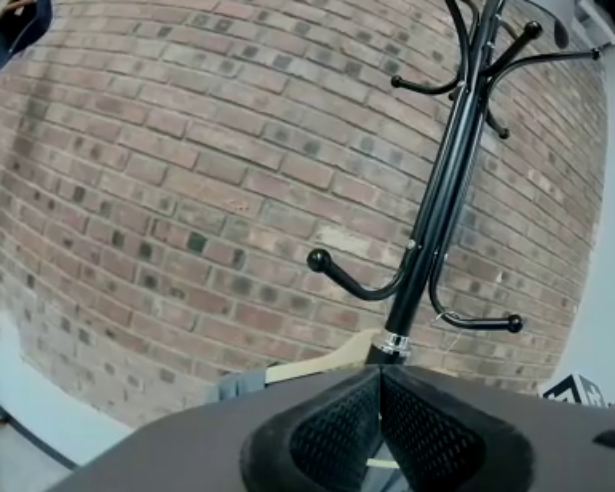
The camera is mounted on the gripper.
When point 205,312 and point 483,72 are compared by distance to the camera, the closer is point 483,72.
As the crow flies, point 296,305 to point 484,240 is 0.541 m.
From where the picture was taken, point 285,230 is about 0.557 m away.
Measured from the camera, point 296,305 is 0.568 m away.
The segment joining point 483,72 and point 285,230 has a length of 0.477 m.
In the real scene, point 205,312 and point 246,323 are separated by 0.102 m, point to point.
